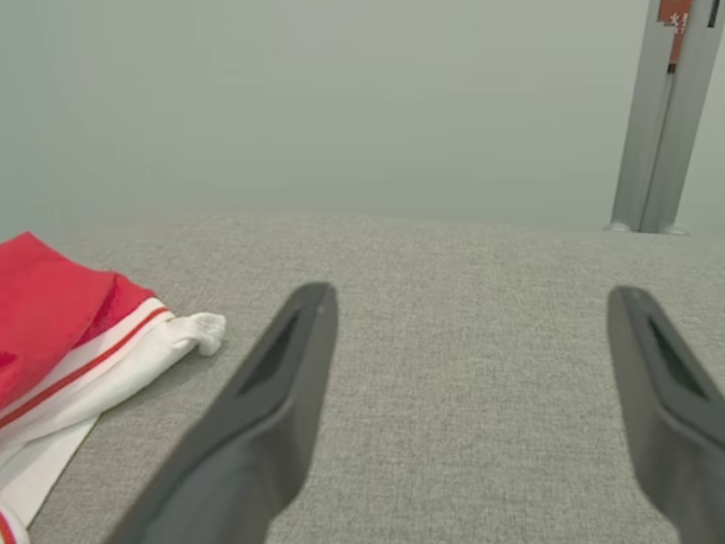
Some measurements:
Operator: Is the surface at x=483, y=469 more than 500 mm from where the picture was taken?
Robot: no
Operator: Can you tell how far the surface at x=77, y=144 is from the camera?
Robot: 809 mm
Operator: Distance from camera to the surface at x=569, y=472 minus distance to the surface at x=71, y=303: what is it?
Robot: -54 mm
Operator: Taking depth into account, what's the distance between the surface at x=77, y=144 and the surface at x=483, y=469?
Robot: 696 mm
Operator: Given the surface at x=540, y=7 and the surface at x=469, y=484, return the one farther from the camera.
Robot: the surface at x=540, y=7
